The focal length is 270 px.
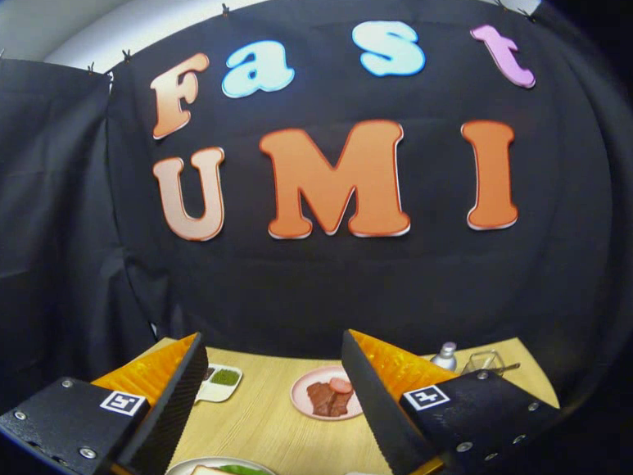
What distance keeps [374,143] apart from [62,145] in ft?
3.763

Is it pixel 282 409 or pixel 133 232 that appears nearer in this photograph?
pixel 282 409

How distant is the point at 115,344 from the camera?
2.673ft

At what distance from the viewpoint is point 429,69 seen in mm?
524

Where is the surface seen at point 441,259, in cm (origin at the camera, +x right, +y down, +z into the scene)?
(32.9, 6.6, 64.8)

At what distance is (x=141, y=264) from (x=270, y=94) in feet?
2.915

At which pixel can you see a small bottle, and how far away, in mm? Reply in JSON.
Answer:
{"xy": [445, 355], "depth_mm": 418}

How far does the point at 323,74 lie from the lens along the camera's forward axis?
59.4cm

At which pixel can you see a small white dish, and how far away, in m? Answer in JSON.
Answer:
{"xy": [221, 385], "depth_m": 0.549}

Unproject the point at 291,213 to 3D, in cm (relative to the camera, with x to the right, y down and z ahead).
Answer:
(-6.7, -7.4, 71.8)

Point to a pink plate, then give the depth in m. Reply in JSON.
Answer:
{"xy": [300, 393], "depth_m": 0.544}

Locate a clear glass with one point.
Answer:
(483, 362)

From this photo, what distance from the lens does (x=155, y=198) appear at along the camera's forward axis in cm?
84.4

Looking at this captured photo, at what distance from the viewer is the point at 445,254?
2.111 feet

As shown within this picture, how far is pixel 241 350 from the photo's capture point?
91.6 centimetres

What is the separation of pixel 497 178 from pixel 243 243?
749 millimetres

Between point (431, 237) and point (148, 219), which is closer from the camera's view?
point (431, 237)

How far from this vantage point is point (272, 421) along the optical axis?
17.63 inches

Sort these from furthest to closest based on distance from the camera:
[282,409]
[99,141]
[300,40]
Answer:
[99,141] → [300,40] → [282,409]

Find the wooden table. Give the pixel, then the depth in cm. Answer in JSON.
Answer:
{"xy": [266, 422], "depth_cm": 44.4}

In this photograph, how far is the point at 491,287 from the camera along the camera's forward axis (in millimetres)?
626

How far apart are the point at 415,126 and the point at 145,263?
1.096m
